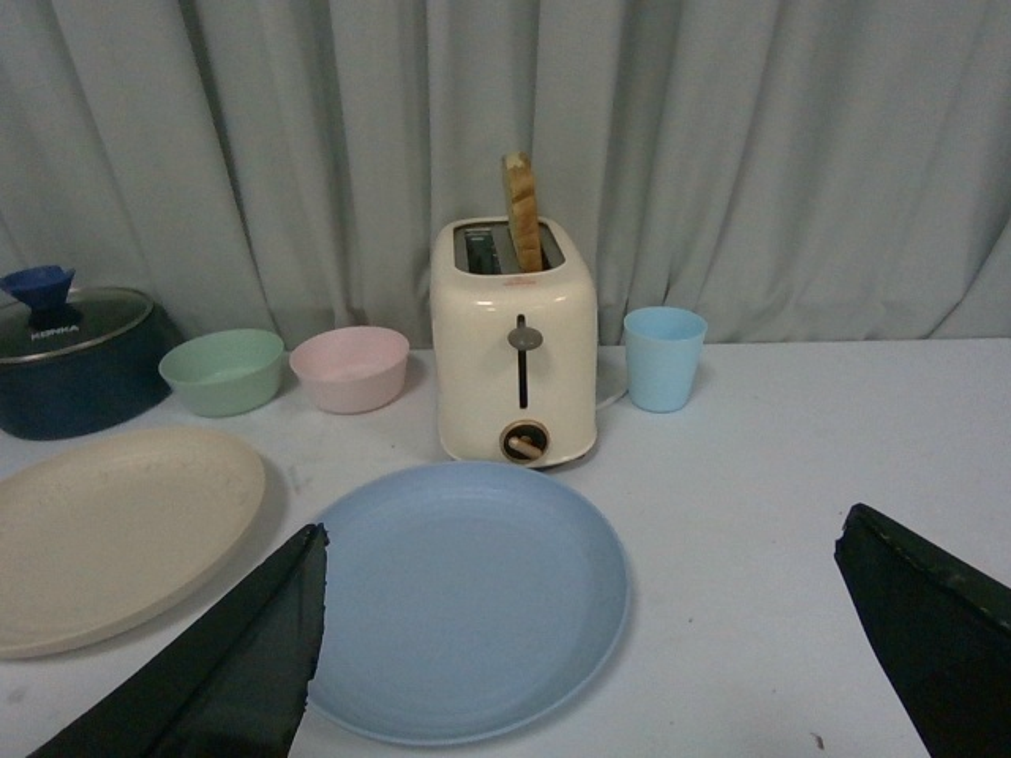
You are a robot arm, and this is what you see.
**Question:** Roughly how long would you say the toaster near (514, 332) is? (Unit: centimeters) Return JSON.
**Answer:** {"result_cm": 19.1}

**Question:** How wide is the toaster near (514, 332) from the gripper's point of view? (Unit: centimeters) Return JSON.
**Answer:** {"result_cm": 12.6}

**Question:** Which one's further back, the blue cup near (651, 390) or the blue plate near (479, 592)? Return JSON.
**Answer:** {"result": "blue cup"}

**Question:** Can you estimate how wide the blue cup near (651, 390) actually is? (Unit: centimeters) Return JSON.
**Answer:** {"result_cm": 6.6}

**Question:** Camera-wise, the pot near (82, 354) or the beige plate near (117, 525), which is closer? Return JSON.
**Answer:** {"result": "beige plate"}

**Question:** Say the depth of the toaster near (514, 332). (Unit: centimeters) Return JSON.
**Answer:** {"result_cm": 44.4}

